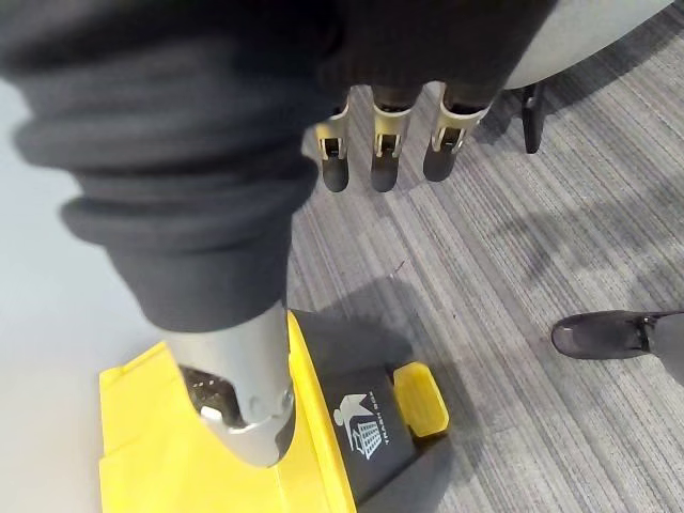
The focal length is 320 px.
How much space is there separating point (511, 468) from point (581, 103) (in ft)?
2.02

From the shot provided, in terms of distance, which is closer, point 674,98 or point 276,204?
point 276,204

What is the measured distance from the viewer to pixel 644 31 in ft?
1.73

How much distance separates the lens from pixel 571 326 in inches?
18.75

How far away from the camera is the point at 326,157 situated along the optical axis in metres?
0.15

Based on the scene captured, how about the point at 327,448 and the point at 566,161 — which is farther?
the point at 566,161

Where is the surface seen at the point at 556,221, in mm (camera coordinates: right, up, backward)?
(368, 77, -533)

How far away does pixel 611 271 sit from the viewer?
485 millimetres

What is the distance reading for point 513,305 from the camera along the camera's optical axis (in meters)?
0.54

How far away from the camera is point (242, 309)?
0.06 meters

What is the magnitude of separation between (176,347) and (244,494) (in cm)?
23.0

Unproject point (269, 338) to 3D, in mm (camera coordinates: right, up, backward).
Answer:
(-13, -15, -67)

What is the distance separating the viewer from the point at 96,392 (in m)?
0.47

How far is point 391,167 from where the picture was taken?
170mm

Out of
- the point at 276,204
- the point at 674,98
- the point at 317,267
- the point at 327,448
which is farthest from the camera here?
the point at 317,267

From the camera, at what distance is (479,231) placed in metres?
0.59

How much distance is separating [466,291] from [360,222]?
0.897 feet

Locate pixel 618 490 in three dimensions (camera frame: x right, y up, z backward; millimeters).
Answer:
(388, -303, -427)

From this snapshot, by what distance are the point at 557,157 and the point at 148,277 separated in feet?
2.23

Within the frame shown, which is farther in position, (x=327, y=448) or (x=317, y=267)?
(x=317, y=267)

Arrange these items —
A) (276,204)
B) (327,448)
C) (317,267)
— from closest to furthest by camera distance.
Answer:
(276,204) < (327,448) < (317,267)

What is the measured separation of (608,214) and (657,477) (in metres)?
0.37

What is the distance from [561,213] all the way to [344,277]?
1.361 feet
